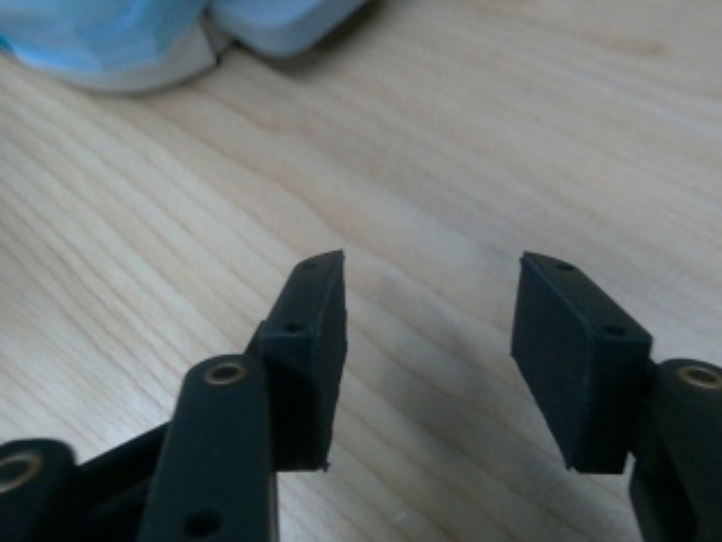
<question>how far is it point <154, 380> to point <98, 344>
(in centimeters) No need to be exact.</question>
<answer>2cm</answer>
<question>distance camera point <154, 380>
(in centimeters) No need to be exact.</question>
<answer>13cm</answer>
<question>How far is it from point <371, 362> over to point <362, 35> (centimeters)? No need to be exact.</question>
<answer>12cm</answer>
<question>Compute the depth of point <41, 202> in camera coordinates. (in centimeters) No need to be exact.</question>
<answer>16cm</answer>
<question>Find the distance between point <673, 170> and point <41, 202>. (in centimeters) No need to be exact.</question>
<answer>19cm</answer>
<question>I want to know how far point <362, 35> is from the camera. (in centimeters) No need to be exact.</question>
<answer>17cm</answer>
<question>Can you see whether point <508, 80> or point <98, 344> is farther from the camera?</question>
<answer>point <508, 80></answer>
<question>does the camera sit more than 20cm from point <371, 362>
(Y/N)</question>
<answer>N</answer>
